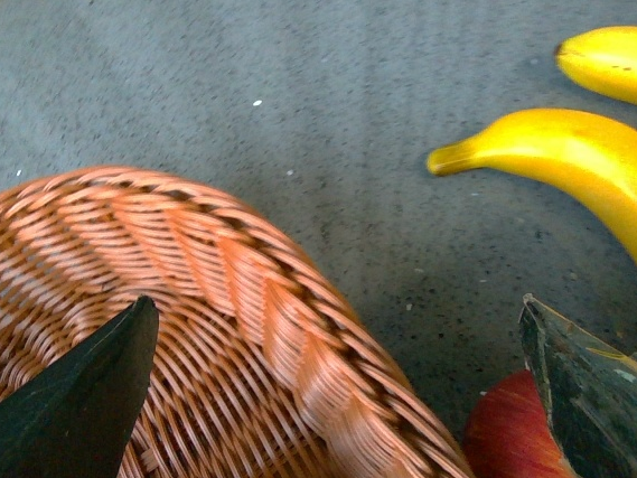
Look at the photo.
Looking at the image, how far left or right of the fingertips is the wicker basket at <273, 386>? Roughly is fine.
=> Left 2 cm
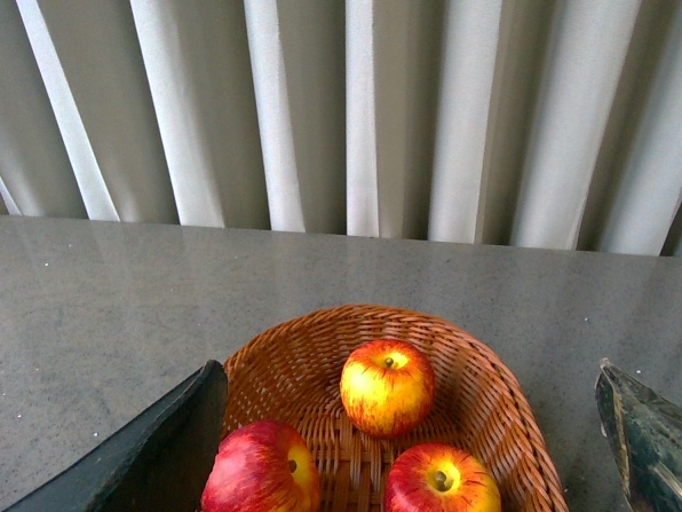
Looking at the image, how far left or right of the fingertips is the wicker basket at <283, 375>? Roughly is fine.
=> Left 8 cm
